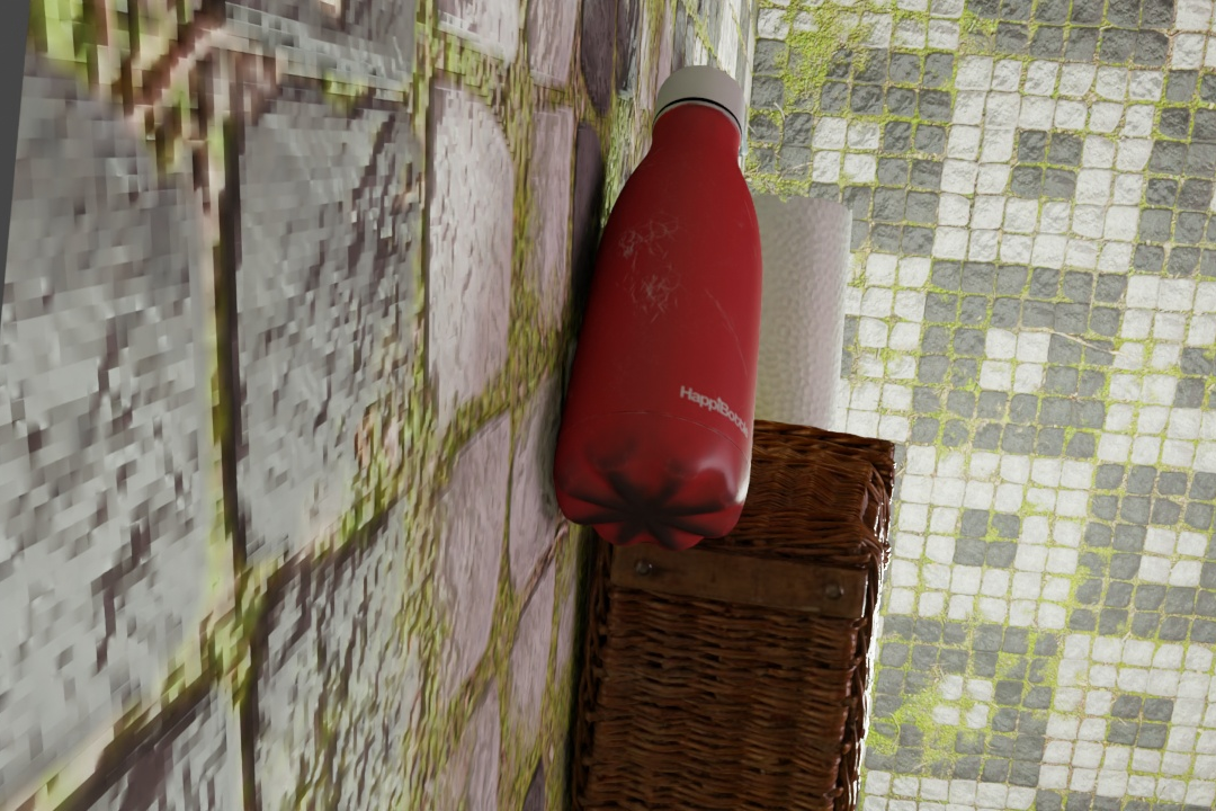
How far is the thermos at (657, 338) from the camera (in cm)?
44.2
